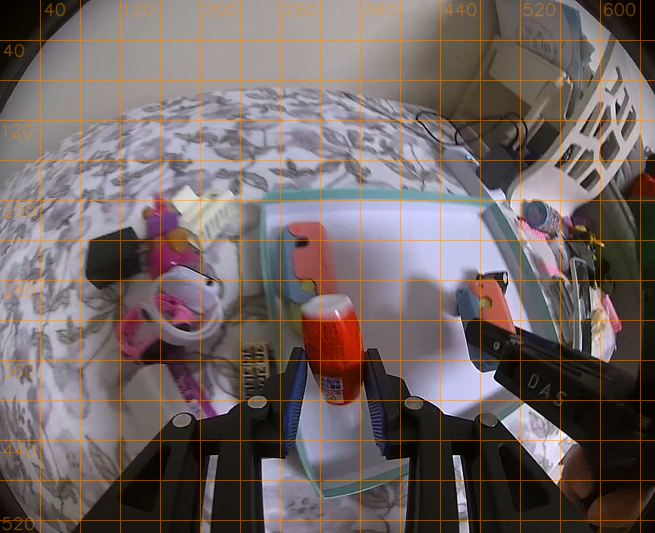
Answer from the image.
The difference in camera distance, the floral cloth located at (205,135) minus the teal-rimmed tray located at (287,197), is five centimetres.
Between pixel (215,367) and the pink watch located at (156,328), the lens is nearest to the pink watch located at (156,328).
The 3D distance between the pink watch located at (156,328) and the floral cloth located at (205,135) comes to twenty-seven centimetres.
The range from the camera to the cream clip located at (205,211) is eighteen centimetres.
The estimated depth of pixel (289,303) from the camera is eighteen centimetres.
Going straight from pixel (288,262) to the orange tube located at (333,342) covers nine centimetres.
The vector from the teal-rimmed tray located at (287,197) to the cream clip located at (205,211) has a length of seven centimetres.
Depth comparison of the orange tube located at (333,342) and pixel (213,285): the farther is pixel (213,285).
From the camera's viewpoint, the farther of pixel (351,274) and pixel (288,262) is pixel (351,274).
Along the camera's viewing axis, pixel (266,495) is thirteen centimetres out.
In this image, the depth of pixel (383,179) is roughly twenty-eight centimetres.
